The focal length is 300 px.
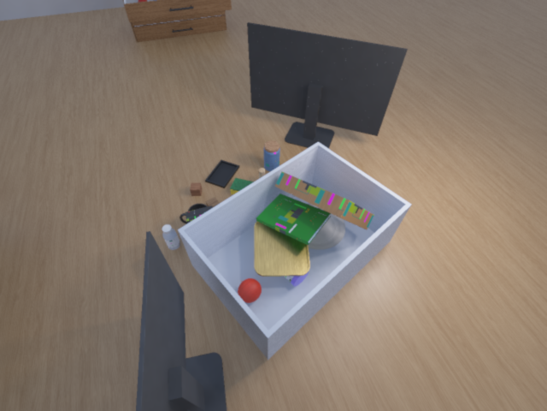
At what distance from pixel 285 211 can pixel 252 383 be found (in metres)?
0.517

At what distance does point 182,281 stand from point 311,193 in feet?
1.704

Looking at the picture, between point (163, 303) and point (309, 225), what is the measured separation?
501 mm

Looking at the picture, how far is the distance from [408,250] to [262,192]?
56.9 cm

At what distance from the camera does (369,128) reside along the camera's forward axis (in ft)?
4.423

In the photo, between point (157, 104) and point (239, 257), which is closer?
point (239, 257)

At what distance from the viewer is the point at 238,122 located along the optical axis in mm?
1571

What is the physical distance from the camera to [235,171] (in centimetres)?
133.4

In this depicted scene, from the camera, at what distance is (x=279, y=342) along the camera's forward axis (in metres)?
0.832

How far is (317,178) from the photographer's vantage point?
1.245 meters

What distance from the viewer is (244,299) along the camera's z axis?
931 millimetres

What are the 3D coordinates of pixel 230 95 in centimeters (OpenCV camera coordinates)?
(-24.4, -62.2, 172.3)

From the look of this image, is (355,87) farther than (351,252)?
Yes

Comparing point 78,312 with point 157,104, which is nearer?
point 78,312

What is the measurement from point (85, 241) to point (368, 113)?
4.028 ft

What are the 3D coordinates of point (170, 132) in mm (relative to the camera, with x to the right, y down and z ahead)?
(-512, -363, 1512)

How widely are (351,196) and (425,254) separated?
33.3cm

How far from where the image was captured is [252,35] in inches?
48.16

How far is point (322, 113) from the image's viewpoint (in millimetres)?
1374

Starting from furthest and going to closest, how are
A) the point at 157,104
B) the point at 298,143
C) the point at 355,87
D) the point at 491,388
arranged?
1. the point at 157,104
2. the point at 298,143
3. the point at 355,87
4. the point at 491,388

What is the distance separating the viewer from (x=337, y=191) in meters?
1.191

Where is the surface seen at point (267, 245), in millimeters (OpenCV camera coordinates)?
(-18, 132, 1009)

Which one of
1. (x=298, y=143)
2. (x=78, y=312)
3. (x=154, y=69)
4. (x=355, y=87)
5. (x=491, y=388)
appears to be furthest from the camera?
(x=154, y=69)
